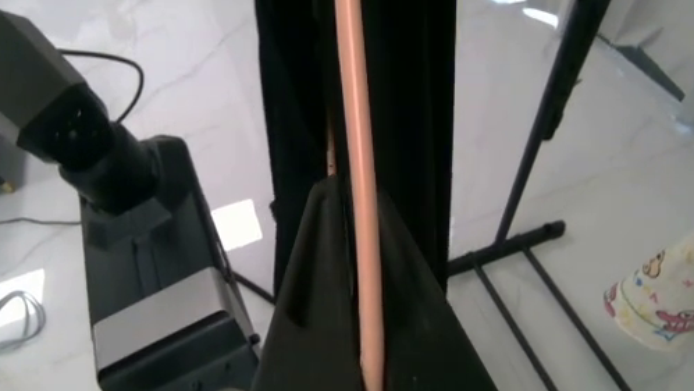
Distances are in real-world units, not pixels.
Q1. What distance separates point (173, 141) from point (536, 297)? Reply in plain English.
A1. Approximately 99 cm.

Q2. Can you see whether point (149, 384) or point (545, 117) is farther from the camera? Reply in plain English.
A2. Probably point (545, 117).

Q3. How far off is point (149, 384) from point (196, 53)? Reply in plain English.
A3. They're about 170 cm apart.

Q4. What's the distance from my viewpoint to point (196, 53)? Reply in plain English.
A4. About 186 cm.

